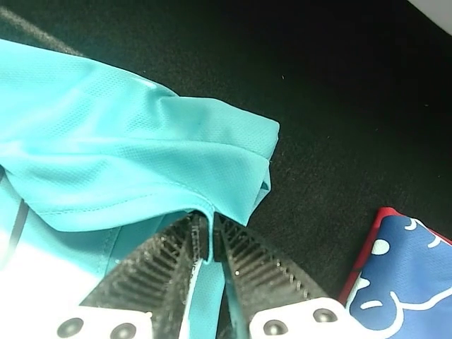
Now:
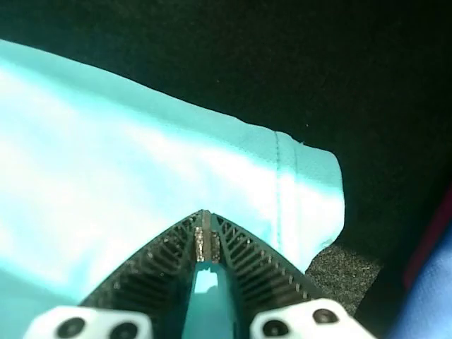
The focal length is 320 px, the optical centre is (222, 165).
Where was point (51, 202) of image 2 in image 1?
[0, 322]
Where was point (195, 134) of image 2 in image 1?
hidden
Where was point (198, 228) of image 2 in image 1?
moved
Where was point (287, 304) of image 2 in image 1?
on the gripper
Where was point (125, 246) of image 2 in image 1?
out of view
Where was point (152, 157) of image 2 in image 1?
[91, 282]
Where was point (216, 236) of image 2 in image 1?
moved
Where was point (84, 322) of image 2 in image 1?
on the gripper
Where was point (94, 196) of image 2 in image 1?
[37, 317]
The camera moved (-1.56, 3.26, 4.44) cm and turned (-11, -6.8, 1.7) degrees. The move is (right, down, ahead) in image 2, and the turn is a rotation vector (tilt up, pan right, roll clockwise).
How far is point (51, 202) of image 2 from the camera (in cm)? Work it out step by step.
Match in image 1: (0, 322)
Lens distortion: small
With the camera's turn undone = (0, 322) rotated by (11, 6.8, -1.7) degrees = (68, 249)
Parallax in y = 249 - 202 = 47 px
Pixels from centre = 249 - 165 = 84 px
Depth = (focal length * move down - pixels from centre * move ahead) / parallax = (320 * 3.26 - 84 * 4.44) / 47 = (1043.2 - 372.96) / 47 = 670.24 / 47 = 14.3 cm
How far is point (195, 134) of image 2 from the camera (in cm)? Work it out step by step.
Match in image 1: hidden, so can't triangulate
Depth ≈ 13.9 cm
